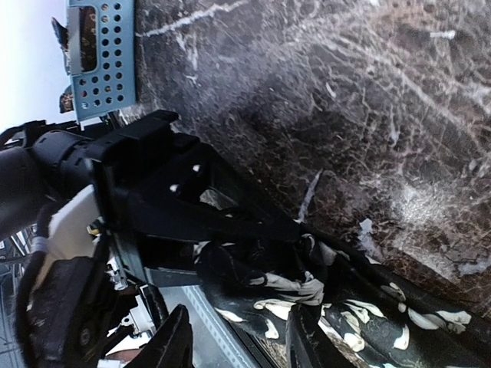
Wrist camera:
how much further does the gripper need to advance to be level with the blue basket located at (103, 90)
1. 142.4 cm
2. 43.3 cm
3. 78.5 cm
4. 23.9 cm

4

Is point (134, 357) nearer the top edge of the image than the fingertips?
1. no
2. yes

1

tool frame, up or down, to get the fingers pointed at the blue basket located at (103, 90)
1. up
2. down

1

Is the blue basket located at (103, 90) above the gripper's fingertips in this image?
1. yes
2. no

1

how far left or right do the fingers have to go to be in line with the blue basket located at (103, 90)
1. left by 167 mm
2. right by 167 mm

1

